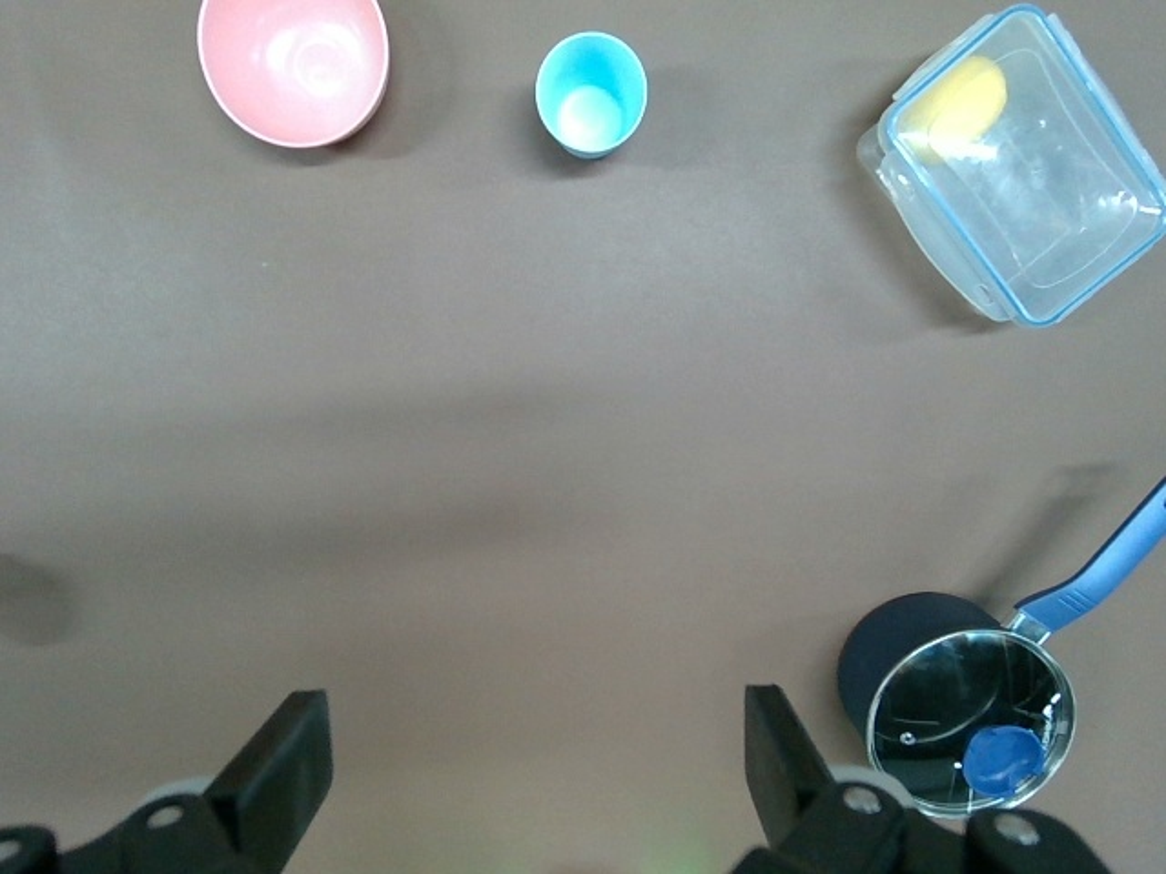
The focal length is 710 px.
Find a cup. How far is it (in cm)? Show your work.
Position in the image: (593, 81)
Opposite edges: (552, 48), (630, 135)
Size in pixels = sqrt((630 - 552)^2 + (135 - 48)^2) = 117 px
Physical size ≈ 8.2 cm
Depth = focal length * physical size / size in pixels = 710 * 8.2 / 117 = 49.8 cm
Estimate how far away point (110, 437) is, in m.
0.60
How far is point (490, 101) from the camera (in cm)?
54.4
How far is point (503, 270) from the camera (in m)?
0.57
